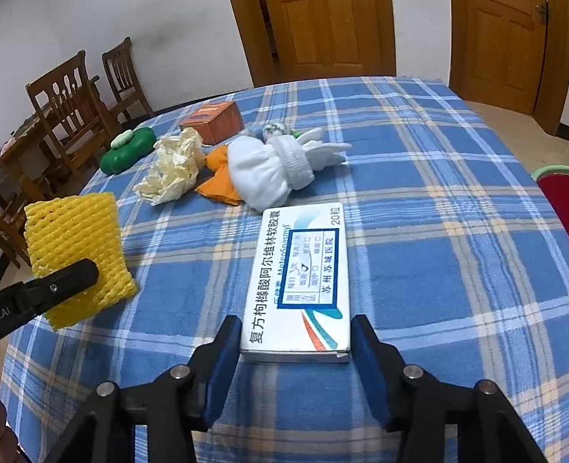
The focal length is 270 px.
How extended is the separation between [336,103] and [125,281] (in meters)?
0.297

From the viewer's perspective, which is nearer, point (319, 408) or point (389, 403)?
point (389, 403)

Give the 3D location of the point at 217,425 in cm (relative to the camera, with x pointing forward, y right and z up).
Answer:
(10.2, -3.4, -9.3)

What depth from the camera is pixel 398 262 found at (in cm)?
14.0

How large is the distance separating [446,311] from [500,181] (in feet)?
0.452

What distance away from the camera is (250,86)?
1.749 meters

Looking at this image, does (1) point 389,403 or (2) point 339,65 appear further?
(2) point 339,65

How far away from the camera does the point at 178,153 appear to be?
210 millimetres

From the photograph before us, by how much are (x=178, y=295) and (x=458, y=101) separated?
39.2 cm

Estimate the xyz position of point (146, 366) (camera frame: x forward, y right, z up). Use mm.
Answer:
(129, -84, -78)

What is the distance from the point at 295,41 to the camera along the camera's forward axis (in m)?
1.640

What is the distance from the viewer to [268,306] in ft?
0.387

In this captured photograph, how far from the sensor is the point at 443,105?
0.879 feet

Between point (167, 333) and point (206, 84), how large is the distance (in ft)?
6.970

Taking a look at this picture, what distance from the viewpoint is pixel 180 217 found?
21.1 centimetres

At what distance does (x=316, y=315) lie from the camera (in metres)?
0.109

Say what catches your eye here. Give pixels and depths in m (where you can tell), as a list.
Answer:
- medicine box (300, 278): 0.124 m
- foam net (77, 247)

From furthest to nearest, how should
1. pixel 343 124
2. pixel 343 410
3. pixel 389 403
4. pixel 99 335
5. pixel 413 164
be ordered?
pixel 343 124 → pixel 413 164 → pixel 99 335 → pixel 343 410 → pixel 389 403
